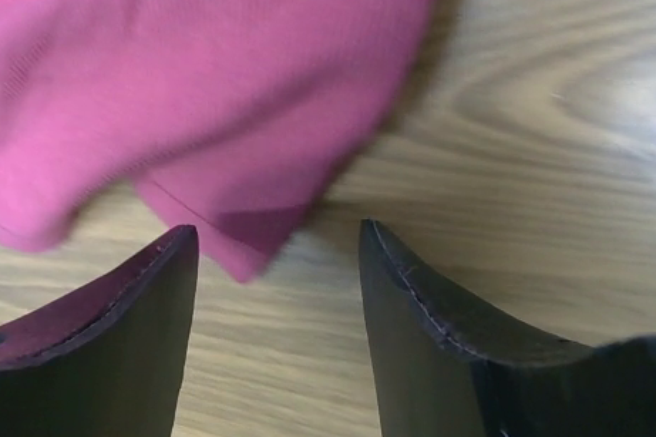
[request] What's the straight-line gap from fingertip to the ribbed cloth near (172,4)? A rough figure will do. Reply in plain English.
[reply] The ribbed cloth near (172,4) lies roughly 66 mm from the fingertips.
